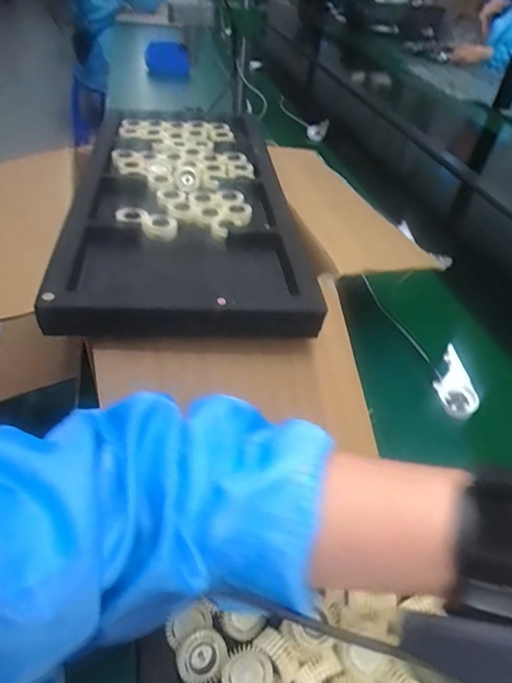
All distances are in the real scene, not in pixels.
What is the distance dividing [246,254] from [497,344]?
2.448 meters

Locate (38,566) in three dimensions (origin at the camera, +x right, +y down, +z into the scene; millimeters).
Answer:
(-85, 88, 182)

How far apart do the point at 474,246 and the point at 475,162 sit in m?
0.453

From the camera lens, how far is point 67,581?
18.2 centimetres

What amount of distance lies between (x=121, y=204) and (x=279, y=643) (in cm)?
44.8

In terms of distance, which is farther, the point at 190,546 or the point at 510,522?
the point at 190,546

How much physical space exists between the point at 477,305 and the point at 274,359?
2393 mm

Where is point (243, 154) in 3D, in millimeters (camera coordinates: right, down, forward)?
(-18, -262, 652)

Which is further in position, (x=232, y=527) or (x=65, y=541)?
(x=232, y=527)

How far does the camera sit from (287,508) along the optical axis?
8.53 inches

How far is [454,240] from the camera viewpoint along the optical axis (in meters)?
2.303

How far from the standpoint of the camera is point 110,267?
1.387 ft

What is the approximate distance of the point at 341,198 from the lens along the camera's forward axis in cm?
68.8

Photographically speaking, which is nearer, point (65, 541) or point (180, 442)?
point (65, 541)

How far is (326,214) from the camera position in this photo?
703 mm

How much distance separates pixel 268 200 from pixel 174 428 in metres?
0.369

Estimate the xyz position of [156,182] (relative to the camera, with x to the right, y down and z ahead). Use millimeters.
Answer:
(-128, -205, 600)

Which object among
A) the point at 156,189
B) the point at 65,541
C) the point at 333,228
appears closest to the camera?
the point at 65,541

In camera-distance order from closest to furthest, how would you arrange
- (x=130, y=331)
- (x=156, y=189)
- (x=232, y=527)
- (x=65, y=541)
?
(x=65, y=541)
(x=232, y=527)
(x=130, y=331)
(x=156, y=189)

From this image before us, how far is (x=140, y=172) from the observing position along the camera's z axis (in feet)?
2.086

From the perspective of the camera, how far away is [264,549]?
0.722 ft

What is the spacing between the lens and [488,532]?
0.197 meters

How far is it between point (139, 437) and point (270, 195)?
1.277 feet
